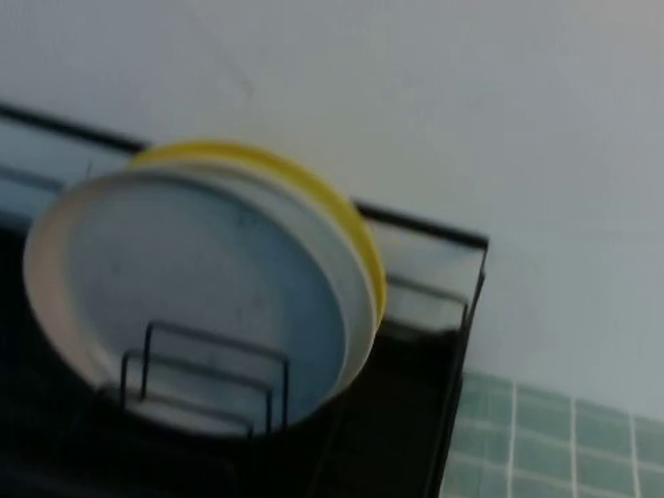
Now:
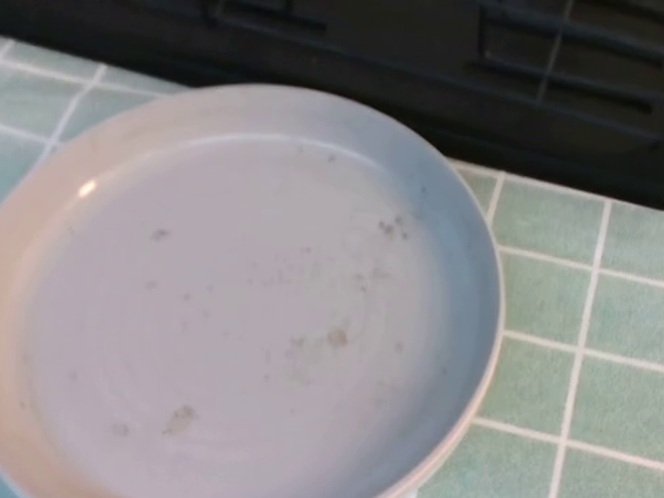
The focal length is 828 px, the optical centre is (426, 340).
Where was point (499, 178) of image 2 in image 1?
out of view
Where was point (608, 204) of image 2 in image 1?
out of view
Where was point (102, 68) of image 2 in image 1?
out of view
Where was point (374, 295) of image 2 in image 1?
out of view
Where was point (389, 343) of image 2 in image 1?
out of view
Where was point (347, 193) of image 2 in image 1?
out of view
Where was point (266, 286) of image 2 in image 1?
out of view
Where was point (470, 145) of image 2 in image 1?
out of view
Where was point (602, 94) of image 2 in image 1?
out of view
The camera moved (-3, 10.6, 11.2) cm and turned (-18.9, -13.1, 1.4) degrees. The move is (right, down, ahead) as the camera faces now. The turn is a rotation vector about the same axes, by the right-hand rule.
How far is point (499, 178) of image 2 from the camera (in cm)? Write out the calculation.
Match in image 1: out of view, so can't triangulate
Depth ~ 38.4 cm
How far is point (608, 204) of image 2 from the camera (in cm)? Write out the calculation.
Match in image 1: out of view, so can't triangulate
Depth ~ 38.0 cm
